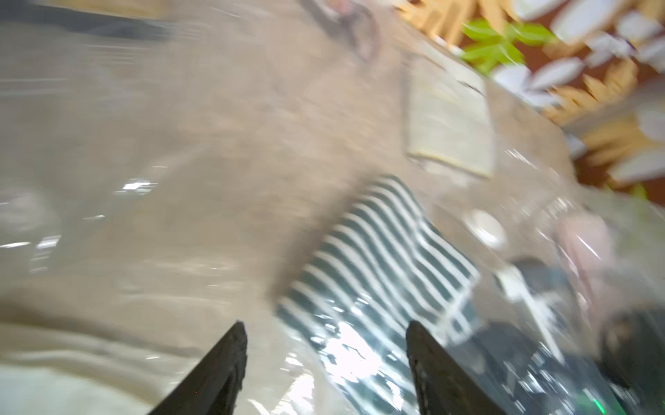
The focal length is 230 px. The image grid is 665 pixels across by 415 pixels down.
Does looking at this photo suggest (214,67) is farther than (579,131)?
No

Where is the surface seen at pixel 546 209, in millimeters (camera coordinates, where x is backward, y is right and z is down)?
(-482, 448, 12)

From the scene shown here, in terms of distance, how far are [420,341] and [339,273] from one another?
0.422 feet

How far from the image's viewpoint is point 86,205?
0.569 ft

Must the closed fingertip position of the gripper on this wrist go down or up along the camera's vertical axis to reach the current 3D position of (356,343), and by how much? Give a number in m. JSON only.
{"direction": "down", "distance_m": 0.063}

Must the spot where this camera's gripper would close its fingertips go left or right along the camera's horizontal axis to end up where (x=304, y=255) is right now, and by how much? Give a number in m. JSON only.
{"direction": "left", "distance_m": 0.026}

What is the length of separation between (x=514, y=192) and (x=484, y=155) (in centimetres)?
13.5

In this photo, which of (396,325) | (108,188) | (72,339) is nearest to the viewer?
(72,339)

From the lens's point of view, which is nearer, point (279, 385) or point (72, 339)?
point (72, 339)

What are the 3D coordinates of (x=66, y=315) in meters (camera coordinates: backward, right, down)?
(-0.156, -0.177, 0.070)

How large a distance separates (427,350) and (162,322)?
191 millimetres

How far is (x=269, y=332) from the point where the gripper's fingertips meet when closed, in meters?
0.135

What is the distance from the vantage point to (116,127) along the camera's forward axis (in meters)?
0.194

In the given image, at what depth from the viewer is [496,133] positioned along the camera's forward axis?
1.544 feet

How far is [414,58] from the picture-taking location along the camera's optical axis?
0.359 m

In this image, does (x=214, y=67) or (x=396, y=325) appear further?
(x=214, y=67)

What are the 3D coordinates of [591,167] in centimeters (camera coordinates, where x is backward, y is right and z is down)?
(-63.1, 71.0, -9.2)

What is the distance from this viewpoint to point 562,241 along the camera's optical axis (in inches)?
17.61

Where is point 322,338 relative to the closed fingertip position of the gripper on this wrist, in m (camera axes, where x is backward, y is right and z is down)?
(-0.094, -0.006, 0.052)

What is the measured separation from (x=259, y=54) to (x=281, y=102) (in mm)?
61

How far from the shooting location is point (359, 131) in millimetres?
308

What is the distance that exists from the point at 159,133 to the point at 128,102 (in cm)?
3.4

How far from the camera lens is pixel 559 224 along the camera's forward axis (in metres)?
0.454

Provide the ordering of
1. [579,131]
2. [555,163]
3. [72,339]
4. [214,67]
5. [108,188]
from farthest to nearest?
[579,131], [555,163], [214,67], [108,188], [72,339]

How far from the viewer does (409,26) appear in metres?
0.429

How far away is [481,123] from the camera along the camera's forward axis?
1.288ft

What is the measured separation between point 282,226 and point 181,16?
0.230m
